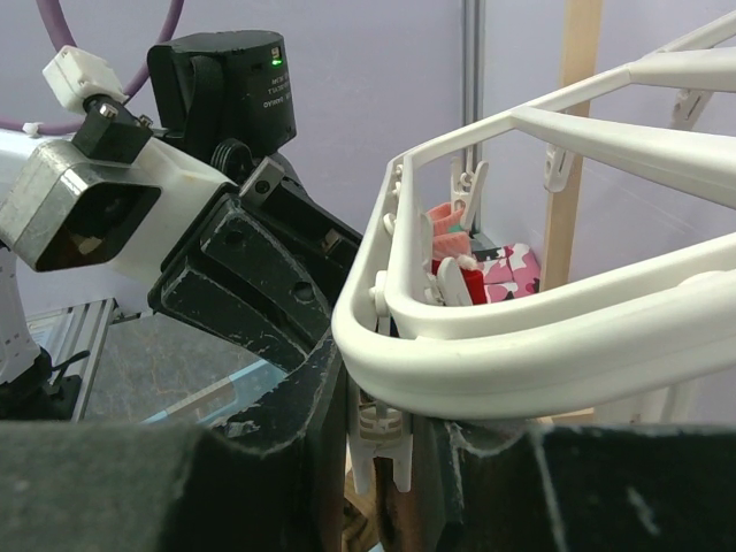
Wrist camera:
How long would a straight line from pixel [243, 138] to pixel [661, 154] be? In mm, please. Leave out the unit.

187

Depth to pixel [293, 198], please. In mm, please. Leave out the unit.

219

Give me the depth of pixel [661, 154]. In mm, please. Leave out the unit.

158

